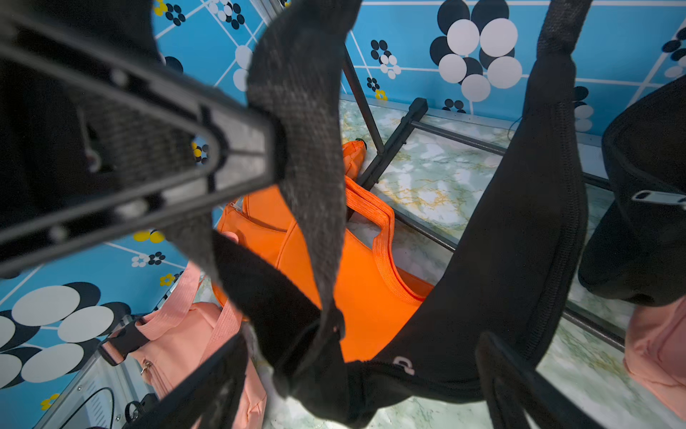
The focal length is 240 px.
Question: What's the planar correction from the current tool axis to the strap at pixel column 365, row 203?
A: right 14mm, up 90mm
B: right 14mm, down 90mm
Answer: B

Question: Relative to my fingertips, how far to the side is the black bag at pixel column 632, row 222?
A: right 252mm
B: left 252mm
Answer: A

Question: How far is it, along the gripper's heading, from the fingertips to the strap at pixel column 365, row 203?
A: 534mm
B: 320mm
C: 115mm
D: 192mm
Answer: B

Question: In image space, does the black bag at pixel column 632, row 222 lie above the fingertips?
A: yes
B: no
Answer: A

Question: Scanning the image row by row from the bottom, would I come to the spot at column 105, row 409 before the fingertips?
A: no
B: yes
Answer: B

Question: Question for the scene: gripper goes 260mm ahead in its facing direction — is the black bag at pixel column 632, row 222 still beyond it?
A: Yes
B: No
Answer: B

